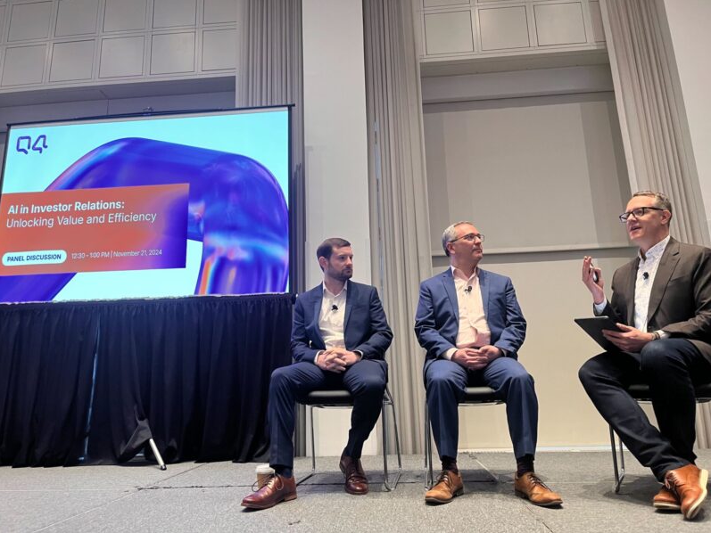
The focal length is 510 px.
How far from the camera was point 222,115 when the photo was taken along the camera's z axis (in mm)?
3505

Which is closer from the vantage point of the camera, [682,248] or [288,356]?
[682,248]

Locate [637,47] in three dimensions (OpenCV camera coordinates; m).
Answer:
(2.16, -1.68, 3.90)

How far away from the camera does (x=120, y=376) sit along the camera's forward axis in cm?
321

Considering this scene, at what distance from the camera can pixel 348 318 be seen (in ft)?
8.20

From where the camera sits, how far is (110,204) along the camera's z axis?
11.0ft

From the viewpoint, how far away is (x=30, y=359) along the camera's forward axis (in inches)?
129

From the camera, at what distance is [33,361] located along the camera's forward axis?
326 cm

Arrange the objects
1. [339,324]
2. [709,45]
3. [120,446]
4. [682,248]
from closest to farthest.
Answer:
[682,248]
[339,324]
[120,446]
[709,45]

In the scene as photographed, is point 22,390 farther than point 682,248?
Yes

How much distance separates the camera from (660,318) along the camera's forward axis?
1936 millimetres

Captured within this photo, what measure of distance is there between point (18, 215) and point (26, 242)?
0.22 m

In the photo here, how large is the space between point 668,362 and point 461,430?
211cm

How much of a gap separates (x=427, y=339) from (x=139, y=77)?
3.49 metres

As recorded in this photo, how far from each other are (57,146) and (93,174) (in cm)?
36

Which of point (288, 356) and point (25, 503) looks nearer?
point (25, 503)

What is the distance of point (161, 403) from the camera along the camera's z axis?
10.5 feet

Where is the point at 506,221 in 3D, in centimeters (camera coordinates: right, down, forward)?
(117, -35, 394)

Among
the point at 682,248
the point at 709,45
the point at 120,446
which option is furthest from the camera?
the point at 709,45

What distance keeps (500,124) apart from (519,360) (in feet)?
6.18

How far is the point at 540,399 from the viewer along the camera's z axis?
3.66 meters

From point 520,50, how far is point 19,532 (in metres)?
4.22

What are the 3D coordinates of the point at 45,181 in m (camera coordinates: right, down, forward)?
(-2.11, -0.58, 3.45)
